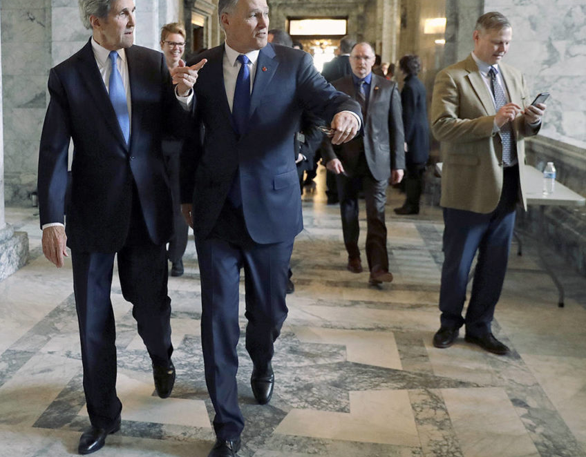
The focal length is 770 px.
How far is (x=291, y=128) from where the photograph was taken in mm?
3311

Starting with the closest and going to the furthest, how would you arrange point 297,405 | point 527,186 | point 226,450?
1. point 226,450
2. point 297,405
3. point 527,186

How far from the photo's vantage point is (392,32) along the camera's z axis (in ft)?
68.0

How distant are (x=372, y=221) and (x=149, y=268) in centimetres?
301

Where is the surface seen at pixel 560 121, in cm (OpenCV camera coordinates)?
(316, -126, 892)

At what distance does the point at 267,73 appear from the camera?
321 cm

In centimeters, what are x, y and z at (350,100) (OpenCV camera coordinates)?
(24, -53, 318)

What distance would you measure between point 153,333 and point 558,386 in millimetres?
2177

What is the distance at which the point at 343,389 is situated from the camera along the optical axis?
4.03m

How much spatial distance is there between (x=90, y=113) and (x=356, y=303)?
9.82 feet

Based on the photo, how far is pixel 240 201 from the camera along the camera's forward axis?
10.6 feet

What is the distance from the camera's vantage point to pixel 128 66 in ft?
10.6

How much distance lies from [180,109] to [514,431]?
6.92ft

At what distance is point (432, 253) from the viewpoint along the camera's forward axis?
24.1 feet

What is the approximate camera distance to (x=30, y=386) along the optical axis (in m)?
4.04

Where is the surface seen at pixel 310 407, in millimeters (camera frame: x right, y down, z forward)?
(87, 884, 3798)

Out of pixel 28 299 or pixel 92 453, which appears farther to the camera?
pixel 28 299

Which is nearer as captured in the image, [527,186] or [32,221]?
[527,186]

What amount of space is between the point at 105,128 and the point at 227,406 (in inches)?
49.7

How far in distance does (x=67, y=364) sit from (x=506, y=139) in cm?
281

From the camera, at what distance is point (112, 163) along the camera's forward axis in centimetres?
321

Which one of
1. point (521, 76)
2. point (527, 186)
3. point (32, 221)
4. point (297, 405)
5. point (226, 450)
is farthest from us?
point (32, 221)

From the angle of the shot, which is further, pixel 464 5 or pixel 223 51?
pixel 464 5
